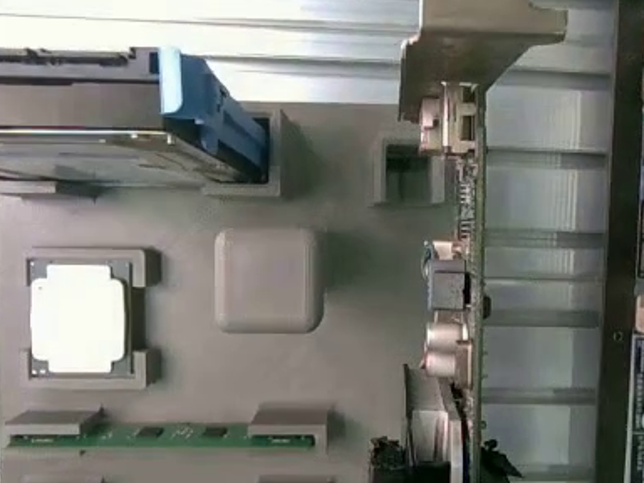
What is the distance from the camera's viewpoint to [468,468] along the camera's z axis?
0.124m

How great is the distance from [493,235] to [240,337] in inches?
5.28

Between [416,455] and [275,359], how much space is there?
0.196 metres

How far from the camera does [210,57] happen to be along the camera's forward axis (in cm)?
33.4

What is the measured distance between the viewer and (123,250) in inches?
12.56

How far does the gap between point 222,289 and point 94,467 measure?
0.192 m

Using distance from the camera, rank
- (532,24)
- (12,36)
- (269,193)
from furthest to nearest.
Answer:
(12,36)
(269,193)
(532,24)

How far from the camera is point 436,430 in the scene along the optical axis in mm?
136

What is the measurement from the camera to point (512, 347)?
0.322 metres

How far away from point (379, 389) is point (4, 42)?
0.813 ft

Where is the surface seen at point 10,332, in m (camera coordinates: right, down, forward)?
(-0.146, 0.044, 0.331)

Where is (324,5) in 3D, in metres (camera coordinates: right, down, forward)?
(0.002, -0.115, 0.328)

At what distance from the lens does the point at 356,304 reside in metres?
0.323

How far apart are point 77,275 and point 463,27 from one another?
0.255m

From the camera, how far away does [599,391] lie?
0.306 m

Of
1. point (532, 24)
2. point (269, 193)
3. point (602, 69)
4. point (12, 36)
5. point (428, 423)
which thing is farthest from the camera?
point (12, 36)

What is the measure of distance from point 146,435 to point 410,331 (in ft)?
0.434

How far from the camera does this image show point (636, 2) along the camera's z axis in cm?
29.8

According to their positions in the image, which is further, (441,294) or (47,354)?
(47,354)

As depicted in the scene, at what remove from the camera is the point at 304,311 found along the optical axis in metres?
0.182

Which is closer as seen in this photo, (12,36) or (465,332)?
(465,332)

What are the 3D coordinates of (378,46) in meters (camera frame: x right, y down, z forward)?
(0.028, -0.095, 0.326)

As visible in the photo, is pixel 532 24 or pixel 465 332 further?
pixel 465 332
